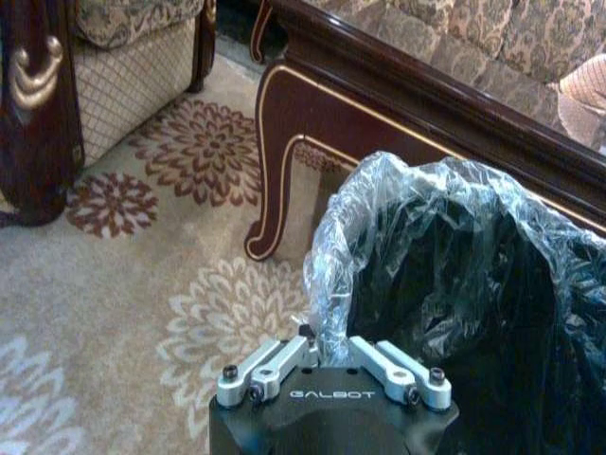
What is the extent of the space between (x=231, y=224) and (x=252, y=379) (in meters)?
0.823

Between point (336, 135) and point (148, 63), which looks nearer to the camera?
point (336, 135)

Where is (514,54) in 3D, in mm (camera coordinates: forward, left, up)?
(2032, -1374, 859)

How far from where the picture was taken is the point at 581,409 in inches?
8.15

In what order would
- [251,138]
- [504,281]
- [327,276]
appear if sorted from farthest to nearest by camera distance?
[251,138] > [504,281] > [327,276]

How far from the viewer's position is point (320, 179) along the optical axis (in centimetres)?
124.7

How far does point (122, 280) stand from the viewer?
696 millimetres

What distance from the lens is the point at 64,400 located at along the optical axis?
52.1cm

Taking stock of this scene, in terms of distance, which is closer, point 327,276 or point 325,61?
point 327,276

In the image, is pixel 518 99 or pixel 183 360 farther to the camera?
pixel 518 99

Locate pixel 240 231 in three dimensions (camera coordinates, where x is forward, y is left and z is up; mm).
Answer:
(919, 202, -9)

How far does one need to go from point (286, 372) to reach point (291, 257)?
781mm

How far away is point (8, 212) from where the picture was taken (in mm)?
653

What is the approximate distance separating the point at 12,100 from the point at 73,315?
0.318 m

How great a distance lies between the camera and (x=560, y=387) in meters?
0.209

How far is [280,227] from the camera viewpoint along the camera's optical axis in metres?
0.815

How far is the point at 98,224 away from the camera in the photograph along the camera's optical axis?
0.770 meters

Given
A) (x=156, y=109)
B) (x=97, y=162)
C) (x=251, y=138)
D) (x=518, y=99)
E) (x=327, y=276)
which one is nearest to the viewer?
(x=327, y=276)

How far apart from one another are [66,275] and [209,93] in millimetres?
906

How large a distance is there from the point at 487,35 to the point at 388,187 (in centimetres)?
233.5

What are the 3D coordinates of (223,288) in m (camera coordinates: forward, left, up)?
(0.775, 0.211, -0.115)

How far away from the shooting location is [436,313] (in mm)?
228

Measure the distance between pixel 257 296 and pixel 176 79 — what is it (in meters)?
0.743
